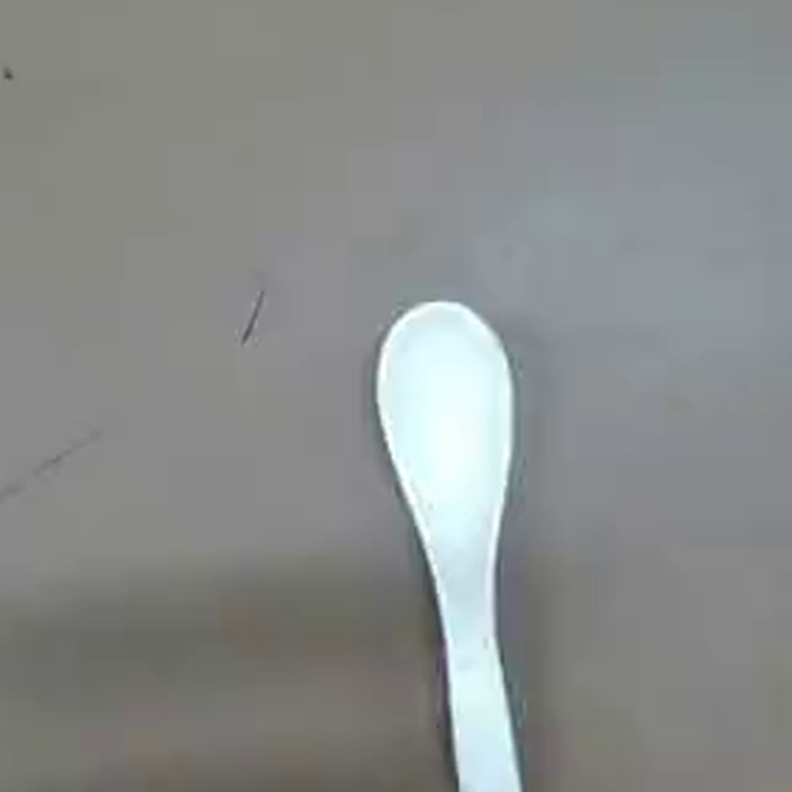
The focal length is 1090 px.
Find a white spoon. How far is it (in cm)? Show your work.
Pixel: (446, 370)
Opposite edges: (442, 303), (454, 759)
Size in pixels = √((454 - 442)² + (759 - 303)²) = 456 px
Real size ≈ 12.9 cm
Depth = focal length × real size / size in pixels = 1090 × 12.9 / 456 = 30.8 cm
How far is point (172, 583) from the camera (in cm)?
31.3
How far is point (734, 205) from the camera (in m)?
0.30
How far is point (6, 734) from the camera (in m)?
0.32
